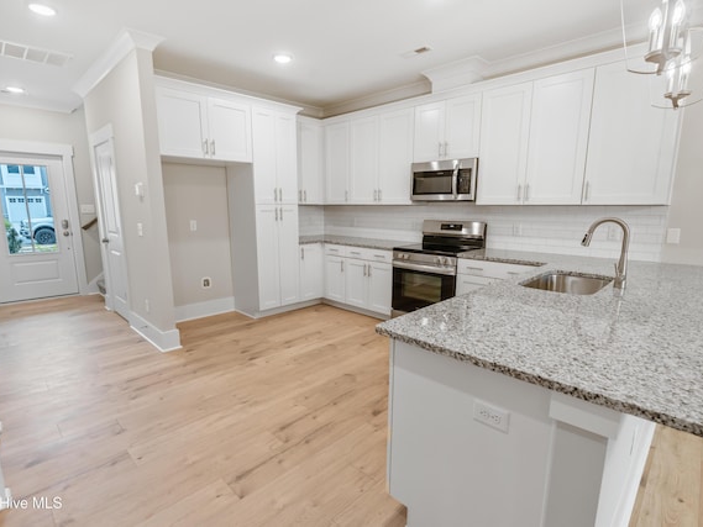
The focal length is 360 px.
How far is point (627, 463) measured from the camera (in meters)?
1.30

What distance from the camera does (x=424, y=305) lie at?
11.8ft

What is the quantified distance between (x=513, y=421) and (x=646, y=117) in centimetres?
277

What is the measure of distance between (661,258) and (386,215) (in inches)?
108

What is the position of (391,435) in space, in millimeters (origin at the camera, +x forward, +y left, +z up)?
(1428, -155, -681)

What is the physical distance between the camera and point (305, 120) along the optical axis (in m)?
4.61

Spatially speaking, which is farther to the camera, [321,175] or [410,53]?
[321,175]

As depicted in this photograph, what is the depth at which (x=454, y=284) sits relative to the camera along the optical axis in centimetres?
340

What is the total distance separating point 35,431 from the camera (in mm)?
2121

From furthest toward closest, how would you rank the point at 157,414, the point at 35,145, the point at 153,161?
1. the point at 35,145
2. the point at 153,161
3. the point at 157,414

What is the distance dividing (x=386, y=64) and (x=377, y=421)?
323cm

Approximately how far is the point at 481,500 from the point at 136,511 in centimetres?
148

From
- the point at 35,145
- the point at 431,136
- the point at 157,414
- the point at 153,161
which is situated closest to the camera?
the point at 157,414

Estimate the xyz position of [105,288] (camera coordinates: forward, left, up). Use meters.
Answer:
(4.75, 3.30, -0.33)

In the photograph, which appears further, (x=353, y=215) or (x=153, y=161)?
(x=353, y=215)

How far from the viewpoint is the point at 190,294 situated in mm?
4240

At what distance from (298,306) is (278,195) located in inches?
56.5

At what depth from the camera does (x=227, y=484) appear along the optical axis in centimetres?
175

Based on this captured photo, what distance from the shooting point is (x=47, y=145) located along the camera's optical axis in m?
4.79

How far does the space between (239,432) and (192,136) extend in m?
2.73

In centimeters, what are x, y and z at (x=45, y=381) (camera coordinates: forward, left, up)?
(271, 235, -91)

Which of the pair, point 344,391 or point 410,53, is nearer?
point 344,391

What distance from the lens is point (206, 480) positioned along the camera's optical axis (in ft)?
5.81
